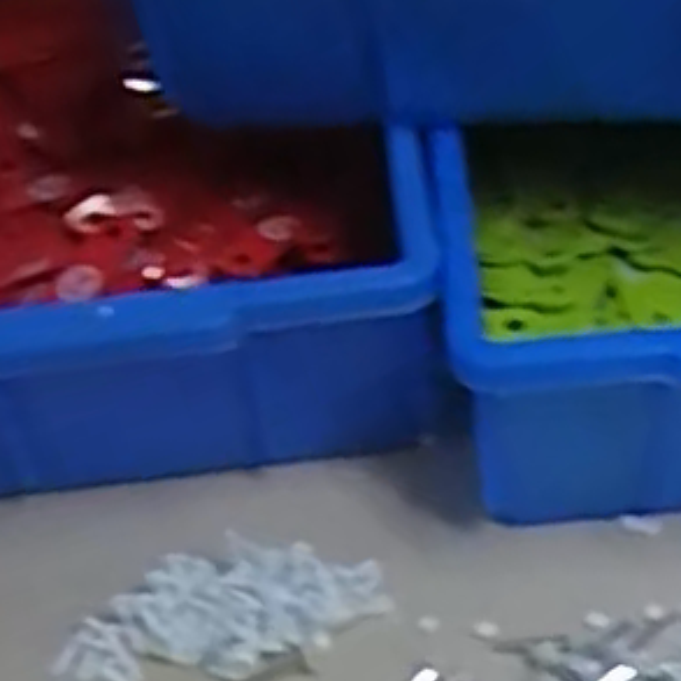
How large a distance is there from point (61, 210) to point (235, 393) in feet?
0.581

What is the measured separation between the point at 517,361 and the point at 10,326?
18.0 cm

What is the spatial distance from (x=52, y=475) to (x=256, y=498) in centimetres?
8.4

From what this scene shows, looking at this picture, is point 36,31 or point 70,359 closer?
point 70,359

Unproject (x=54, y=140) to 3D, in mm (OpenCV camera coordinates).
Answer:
(-133, -94, 646)

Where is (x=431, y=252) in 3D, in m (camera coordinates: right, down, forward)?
(0.033, -0.033, 0.496)

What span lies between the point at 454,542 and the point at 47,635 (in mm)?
154

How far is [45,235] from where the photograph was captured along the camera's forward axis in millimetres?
629

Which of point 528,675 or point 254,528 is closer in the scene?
point 528,675

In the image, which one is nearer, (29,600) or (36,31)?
(29,600)

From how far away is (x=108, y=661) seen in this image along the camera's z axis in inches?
19.31

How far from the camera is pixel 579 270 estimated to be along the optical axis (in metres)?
0.601

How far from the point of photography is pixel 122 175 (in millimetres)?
643

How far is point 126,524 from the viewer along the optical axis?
53.8 centimetres

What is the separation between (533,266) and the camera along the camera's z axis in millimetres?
599

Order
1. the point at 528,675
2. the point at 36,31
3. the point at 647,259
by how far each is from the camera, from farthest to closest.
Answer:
the point at 36,31, the point at 647,259, the point at 528,675

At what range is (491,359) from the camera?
17.95 inches

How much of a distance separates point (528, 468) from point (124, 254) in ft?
0.743

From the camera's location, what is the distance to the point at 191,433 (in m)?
0.542

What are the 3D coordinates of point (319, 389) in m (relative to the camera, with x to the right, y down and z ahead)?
(-0.008, 0.019, 0.531)

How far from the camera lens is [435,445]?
0.549m

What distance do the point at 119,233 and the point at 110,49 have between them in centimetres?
10.6

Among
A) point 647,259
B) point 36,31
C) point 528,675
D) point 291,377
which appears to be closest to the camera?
point 528,675
